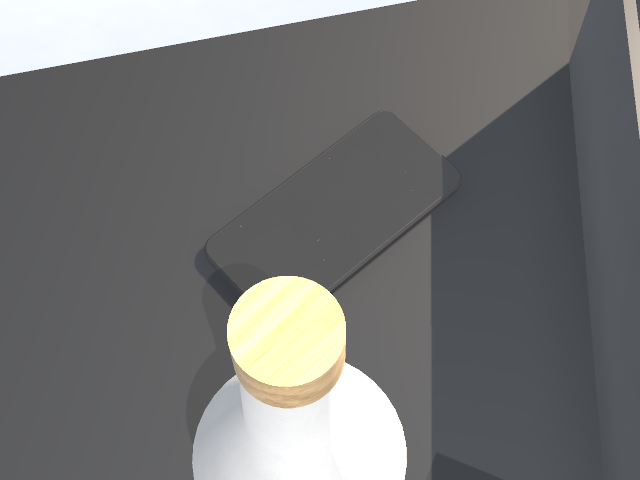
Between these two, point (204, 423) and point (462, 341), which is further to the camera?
point (462, 341)

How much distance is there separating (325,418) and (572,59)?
1.446ft

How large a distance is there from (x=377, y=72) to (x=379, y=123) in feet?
0.154

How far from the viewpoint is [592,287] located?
0.572 m

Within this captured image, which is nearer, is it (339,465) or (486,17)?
(339,465)

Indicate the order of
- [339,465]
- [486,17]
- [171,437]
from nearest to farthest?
[339,465], [171,437], [486,17]

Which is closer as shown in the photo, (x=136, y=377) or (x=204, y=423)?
(x=204, y=423)

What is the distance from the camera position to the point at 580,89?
2.041ft

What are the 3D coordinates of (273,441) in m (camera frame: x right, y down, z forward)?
(-0.013, 0.058, 0.286)

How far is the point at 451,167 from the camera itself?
0.613 m

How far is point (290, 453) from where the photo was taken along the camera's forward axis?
292 millimetres

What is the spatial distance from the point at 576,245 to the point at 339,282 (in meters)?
0.146

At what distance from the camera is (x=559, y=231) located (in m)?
0.601

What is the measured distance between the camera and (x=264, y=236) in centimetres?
59.2

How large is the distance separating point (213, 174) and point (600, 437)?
278mm

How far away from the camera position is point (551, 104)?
644 millimetres

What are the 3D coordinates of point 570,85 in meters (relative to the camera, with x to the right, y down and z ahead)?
(0.165, -0.102, 0.651)

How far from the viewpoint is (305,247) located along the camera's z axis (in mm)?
588

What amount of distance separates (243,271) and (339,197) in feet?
0.248

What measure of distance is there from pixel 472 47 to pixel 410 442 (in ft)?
0.905

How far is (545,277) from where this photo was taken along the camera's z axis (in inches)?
23.09

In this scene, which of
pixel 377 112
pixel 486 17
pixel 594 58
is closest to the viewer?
pixel 594 58

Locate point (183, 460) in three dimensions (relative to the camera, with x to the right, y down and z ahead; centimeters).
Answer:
(-7.4, 12.0, 53.8)
